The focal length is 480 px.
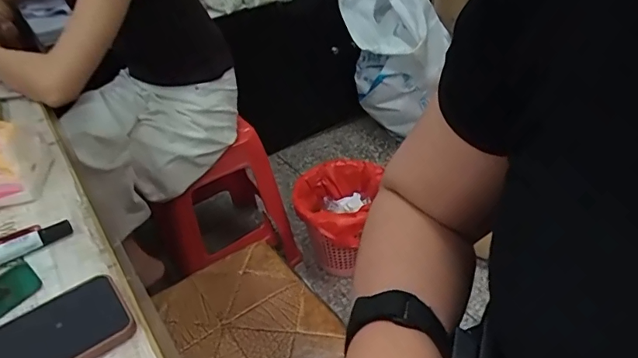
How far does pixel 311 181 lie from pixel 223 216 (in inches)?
15.95

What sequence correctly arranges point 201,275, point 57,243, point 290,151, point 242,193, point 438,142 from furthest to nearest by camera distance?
1. point 290,151
2. point 242,193
3. point 201,275
4. point 57,243
5. point 438,142

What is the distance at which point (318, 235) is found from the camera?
52.16 inches

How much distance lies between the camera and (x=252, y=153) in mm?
1233

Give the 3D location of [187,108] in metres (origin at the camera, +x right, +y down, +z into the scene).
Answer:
(-0.291, -0.157, 1.056)

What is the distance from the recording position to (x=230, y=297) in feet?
2.863

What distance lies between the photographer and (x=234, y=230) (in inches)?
64.43

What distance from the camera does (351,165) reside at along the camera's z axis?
1.374 metres

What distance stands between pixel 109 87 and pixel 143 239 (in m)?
0.359

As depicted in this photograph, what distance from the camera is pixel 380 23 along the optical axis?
1708 millimetres

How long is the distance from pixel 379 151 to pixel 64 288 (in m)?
1.518

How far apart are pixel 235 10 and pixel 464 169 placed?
1.459 metres

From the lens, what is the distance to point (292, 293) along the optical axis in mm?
875

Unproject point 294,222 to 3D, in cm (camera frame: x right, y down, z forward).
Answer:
(-7.9, 14.1, 153.3)

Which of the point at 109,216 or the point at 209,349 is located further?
the point at 109,216

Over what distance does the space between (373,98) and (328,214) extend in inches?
24.36

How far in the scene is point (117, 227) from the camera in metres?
1.029

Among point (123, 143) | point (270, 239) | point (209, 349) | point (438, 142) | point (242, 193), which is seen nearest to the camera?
point (438, 142)

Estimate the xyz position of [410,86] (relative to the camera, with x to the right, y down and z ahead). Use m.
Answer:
(0.321, -0.327, 1.680)

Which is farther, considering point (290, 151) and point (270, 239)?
point (290, 151)

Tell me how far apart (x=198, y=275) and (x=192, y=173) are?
0.285 metres

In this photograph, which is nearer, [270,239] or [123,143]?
[123,143]

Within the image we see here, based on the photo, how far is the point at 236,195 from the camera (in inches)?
60.93
